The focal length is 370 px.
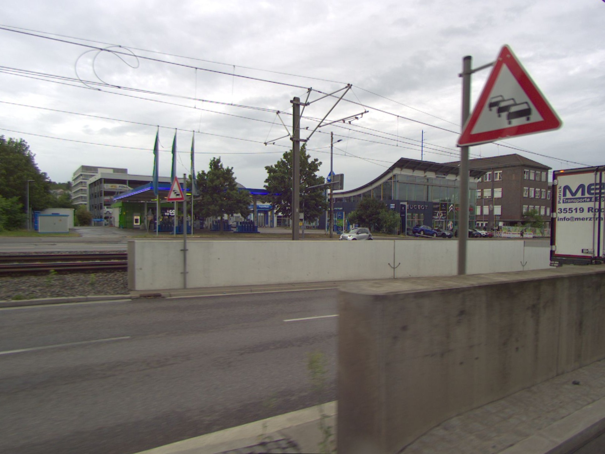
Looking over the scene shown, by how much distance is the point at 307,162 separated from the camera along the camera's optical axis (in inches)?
1705

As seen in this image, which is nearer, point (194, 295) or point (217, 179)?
point (194, 295)

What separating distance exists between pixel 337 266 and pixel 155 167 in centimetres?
2661

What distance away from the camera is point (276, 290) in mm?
10887

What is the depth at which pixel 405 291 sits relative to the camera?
11506 millimetres

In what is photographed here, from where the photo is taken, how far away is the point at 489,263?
19831 millimetres

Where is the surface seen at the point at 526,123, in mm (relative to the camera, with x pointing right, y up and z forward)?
(1752, 781, 2985)

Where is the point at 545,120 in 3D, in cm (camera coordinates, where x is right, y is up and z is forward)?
(183, 77, 288)

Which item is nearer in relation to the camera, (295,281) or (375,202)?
(295,281)

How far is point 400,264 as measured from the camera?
633 inches

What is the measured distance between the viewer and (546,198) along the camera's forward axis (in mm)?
12165

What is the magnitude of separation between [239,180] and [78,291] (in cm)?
3648

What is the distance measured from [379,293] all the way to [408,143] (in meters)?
7.73

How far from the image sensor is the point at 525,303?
10.5ft

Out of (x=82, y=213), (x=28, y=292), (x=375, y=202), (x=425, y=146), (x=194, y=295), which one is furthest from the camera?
(x=82, y=213)

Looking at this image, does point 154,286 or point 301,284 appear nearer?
point 154,286

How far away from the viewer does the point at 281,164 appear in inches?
1784

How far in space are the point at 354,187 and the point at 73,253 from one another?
188ft

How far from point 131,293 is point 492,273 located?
16.2 m

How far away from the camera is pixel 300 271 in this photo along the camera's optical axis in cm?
1328

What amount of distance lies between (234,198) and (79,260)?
27.7 m

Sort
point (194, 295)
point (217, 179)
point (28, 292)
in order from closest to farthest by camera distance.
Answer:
point (28, 292) → point (194, 295) → point (217, 179)

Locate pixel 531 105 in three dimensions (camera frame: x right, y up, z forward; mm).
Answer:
(1763, 903, 2949)
